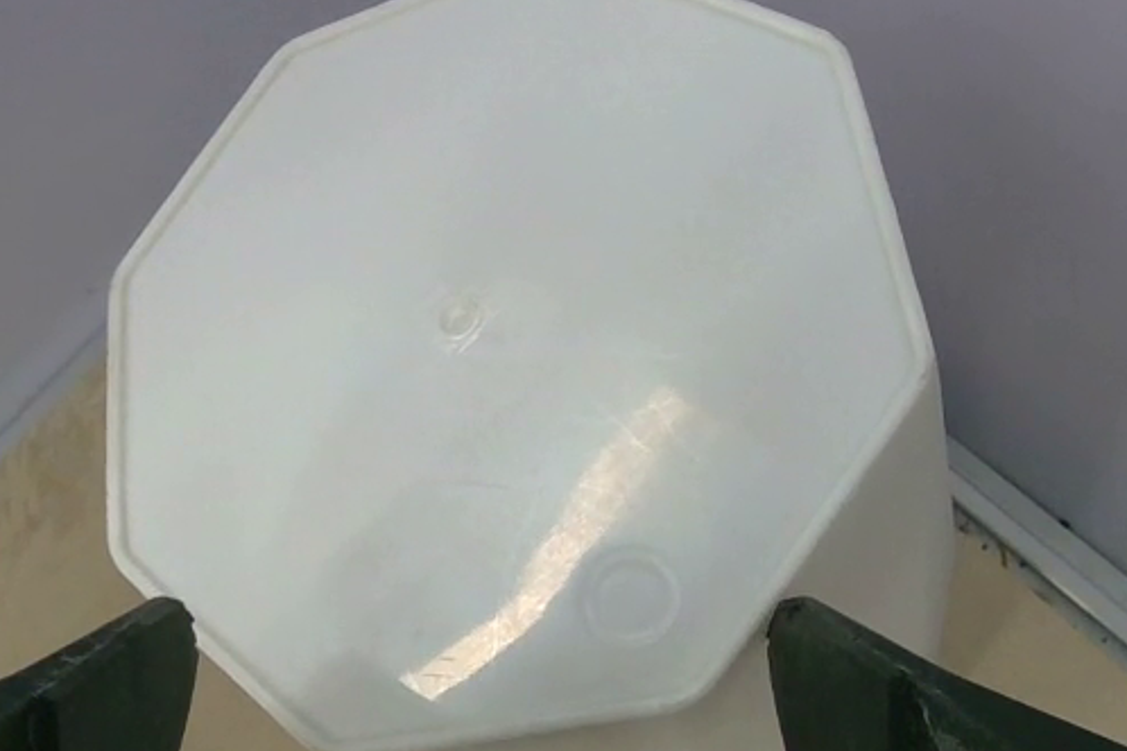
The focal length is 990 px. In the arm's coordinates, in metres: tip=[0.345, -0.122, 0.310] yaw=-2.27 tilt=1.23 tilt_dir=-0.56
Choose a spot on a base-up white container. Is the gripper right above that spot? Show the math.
Base-up white container: pixel (523, 392)
Spot straight below the gripper: (506, 630)
Offset right in the image ≈ 0.004 m
Offset up in the image ≈ 0.041 m
Image right, in the arm's axes = (cos(yaw), sin(yaw)) = (cos(-2.27), sin(-2.27)) = (-0.644, -0.765)
Image up, in the arm's axes = (-sin(yaw), cos(yaw)) = (0.765, -0.644)
Move = offset right · image right + offset up · image up = 0.004 · (-0.644, -0.765) + 0.041 · (0.765, -0.644) = (0.029, -0.029) m
New position = tip + move = (0.345, -0.122) + (0.029, -0.029) = (0.374, -0.151) m
Length of the move = √(0.029² + (-0.029)²) = 0.041 m
Lined up (within 0.02 m)? 0.041 ≥ 0.02, so no
